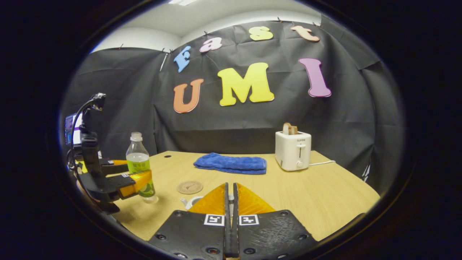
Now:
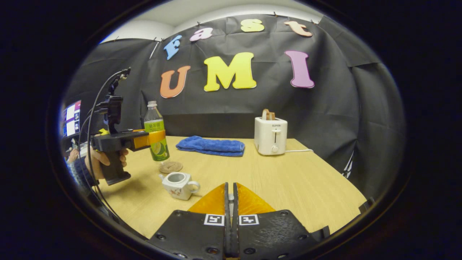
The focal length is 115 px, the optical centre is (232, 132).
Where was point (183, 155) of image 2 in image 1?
[202, 174]
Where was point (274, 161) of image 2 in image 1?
[299, 176]
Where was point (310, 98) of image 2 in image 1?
[328, 107]
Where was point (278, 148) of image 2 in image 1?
[303, 163]
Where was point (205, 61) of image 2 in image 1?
[219, 73]
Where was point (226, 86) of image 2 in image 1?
[242, 100]
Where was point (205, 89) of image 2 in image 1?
[221, 103]
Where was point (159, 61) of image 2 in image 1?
[170, 73]
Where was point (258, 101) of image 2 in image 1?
[277, 114]
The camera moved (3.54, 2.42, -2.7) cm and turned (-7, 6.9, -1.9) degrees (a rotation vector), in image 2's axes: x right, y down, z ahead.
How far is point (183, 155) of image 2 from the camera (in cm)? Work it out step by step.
In image 1: (202, 174)
Lens distortion: too large to triangulate
Depth ≈ 50.3 cm
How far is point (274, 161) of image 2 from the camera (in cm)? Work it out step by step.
In image 1: (299, 176)
Lens distortion: too large to triangulate
Depth ≈ 42.5 cm
